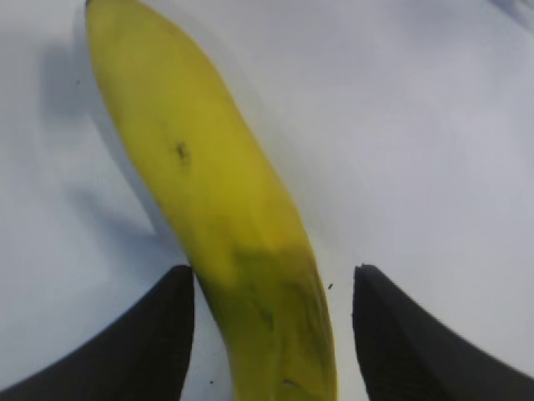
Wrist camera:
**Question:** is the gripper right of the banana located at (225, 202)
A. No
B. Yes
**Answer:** B

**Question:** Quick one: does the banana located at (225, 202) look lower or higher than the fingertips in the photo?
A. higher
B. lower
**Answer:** A

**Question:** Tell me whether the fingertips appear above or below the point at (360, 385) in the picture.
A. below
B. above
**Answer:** B

